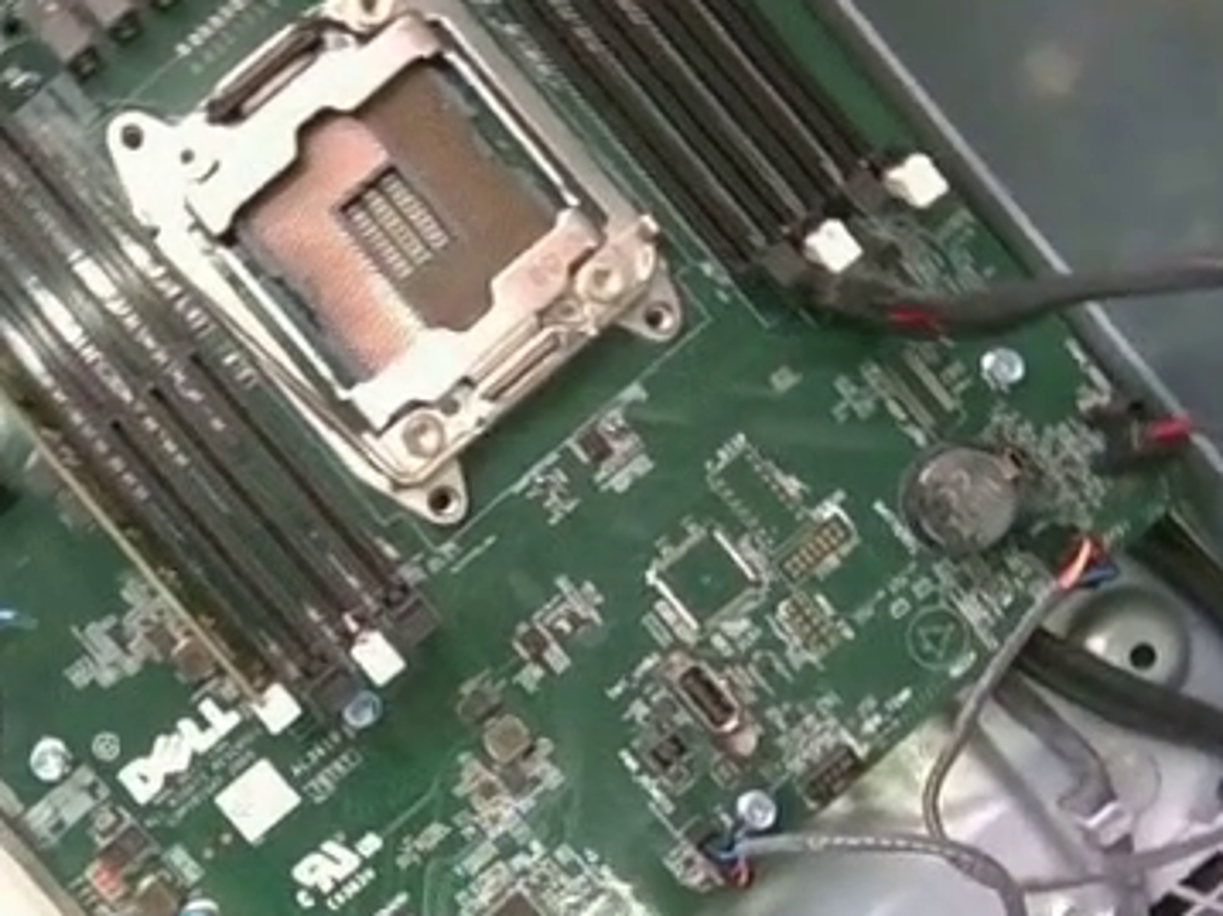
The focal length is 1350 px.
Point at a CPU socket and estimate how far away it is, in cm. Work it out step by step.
Location: (374, 199)
Opposite edges: (251, 57), (535, 389)
Size in the image = sqrt((535 - 251)**2 + (389 - 57)**2) = 437 px
Physical size ~ 8.5 cm
Depth = focal length * physical size / size in the image = 1350 * 8.5 / 437 = 26.3 cm
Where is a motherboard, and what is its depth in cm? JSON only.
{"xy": [117, 391], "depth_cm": 26.5}
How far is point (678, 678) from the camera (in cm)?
26.4
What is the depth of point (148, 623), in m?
0.268
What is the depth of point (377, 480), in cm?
26.6
